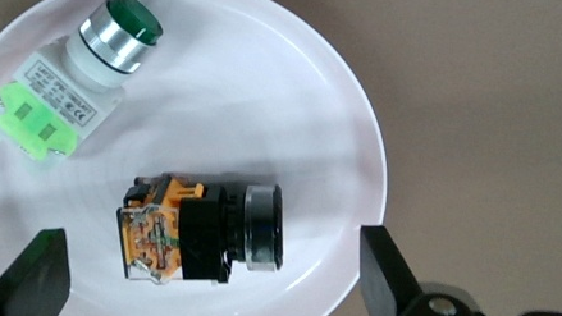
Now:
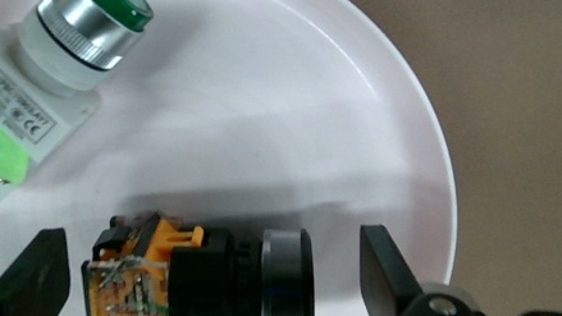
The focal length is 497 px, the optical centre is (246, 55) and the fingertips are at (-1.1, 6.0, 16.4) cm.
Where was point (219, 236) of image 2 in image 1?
[214, 190]
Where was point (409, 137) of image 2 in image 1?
[352, 116]
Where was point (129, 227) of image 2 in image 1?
[149, 184]
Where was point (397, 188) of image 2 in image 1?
[345, 152]
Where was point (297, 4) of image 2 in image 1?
[270, 21]
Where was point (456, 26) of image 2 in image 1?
[390, 33]
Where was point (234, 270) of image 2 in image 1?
[225, 214]
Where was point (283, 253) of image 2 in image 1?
[260, 202]
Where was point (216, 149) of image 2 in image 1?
[212, 125]
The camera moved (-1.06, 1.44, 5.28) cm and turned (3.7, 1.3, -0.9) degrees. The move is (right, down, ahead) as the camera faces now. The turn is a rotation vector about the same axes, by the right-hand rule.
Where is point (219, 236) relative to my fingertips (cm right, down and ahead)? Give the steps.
In image 1: (214, 190)
Lens distortion: small, but the parallax is too slight for a reliable depth
Depth by eye ≈ 15.4 cm
Right of the camera = (x − centre x) × depth ÷ focal length = (219 − 246) × 15.4 ÷ 497 = -0.8 cm
Down from the camera = (y − centre y) × depth ÷ focal length = (236 − 55) × 15.4 ÷ 497 = 5.6 cm
Offset = (right, down, depth) − fingertips = (-0.8, 5.6, 15.4) − (-1.1, 6.0, 16.4) = (0.3, -0.4, -1.0) cm
Would the fingertips close on that exact spot? yes
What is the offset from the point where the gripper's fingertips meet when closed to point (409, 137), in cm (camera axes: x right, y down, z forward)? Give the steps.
In image 1: (352, 116)
Lens distortion: small
Corrected for the turn = (352, 116) rotated by (-3.7, -1.3, 0.9) degrees = (340, 150)
Disparity in x = 340 − 409 = -69 px
Pixels from centre = 340 − 246 = 94 px
Depth = (focal length × move right − pixels from centre × move ahead) ÷ disparity = (497 × (-1.06) − 94 × 5.28) ÷ (-69) = (-526.82 − 496.32) ÷ (-69) = -1023.14 ÷ (-69) = 14.8 cm
Right of the camera = (x − centre x) × depth ÷ focal length = (409 − 246) × 14.8 ÷ 497 = 4.9 cm
Down from the camera = (y − centre y) × depth ÷ focal length = (137 − 55) × 14.8 ÷ 497 = 2.4 cm
Offset = (right, down, depth) − fingertips = (4.9, 2.4, 14.8) − (-1.1, 6.0, 16.4) = (6.0, -3.6, -1.6) cm
Would the fingertips close on that exact spot? no
